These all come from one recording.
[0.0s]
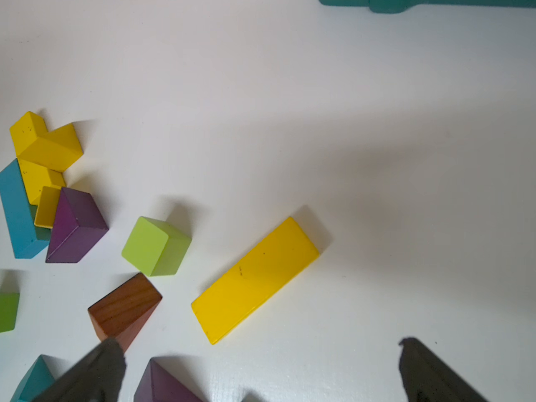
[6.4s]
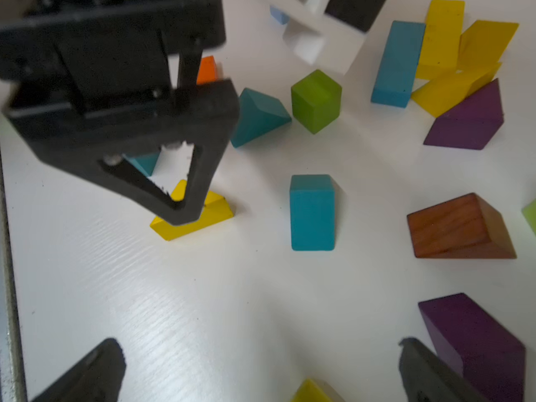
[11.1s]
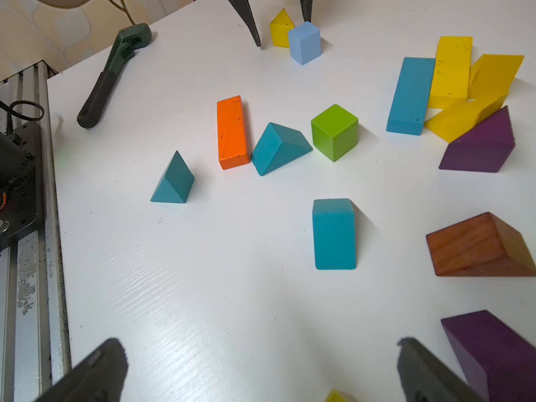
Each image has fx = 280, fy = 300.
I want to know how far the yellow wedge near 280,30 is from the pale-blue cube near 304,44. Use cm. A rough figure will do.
Somewhere around 5 centimetres.
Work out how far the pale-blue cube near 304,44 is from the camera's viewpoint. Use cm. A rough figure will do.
About 34 centimetres.
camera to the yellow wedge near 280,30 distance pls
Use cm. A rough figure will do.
Depth: 36 centimetres.
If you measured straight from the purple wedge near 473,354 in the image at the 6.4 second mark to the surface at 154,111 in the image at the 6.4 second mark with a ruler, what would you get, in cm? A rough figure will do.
About 17 centimetres apart.
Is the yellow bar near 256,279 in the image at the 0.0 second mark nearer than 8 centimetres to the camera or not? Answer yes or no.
No.
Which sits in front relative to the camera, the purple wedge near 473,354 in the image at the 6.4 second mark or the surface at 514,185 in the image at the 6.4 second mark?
The purple wedge near 473,354 in the image at the 6.4 second mark, by the look of it.
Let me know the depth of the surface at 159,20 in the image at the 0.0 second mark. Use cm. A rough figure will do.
27 centimetres from the camera.
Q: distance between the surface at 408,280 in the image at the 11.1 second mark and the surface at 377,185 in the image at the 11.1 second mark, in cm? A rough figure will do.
I'd say 8 centimetres.
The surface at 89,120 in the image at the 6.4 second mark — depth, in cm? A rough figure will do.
Its depth is about 9 centimetres.
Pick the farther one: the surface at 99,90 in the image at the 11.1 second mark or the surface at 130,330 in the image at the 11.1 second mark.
The surface at 99,90 in the image at the 11.1 second mark is the more distant one.
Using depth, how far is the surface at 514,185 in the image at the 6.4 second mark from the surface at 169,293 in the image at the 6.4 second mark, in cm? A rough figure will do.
~25 centimetres
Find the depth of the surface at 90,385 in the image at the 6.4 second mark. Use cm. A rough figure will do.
I'd estimate 8 centimetres.
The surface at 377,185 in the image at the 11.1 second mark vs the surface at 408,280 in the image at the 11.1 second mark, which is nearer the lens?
The surface at 408,280 in the image at the 11.1 second mark is closer.
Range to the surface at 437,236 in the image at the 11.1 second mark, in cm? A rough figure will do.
About 20 centimetres from the camera.
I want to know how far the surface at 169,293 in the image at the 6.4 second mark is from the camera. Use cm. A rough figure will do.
The depth is 20 centimetres.
